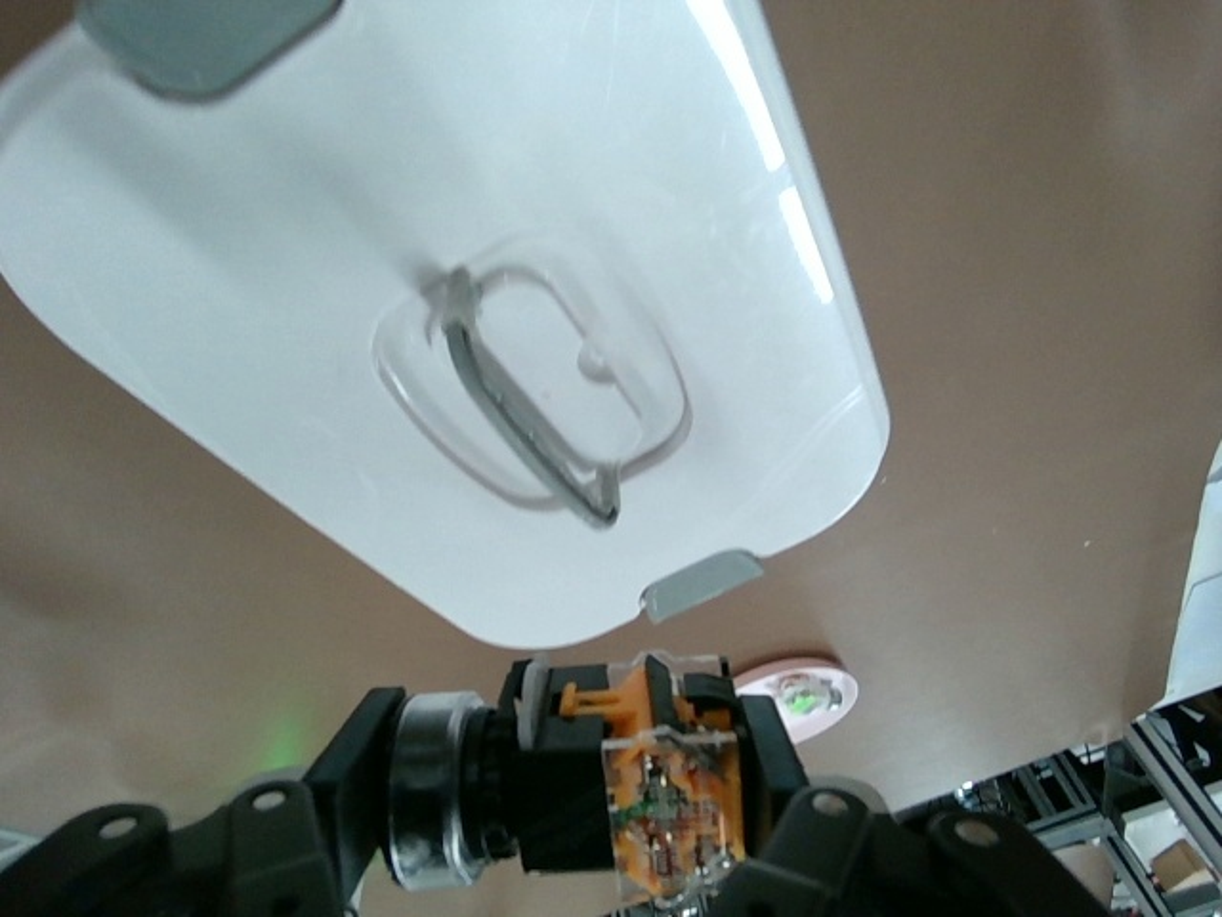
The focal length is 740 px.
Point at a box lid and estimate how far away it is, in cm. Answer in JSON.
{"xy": [287, 344], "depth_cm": 25.1}
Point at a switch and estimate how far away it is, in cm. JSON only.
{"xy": [806, 698], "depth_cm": 80.3}
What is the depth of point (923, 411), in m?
0.540
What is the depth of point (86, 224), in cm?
21.1
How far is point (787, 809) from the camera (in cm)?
11.1
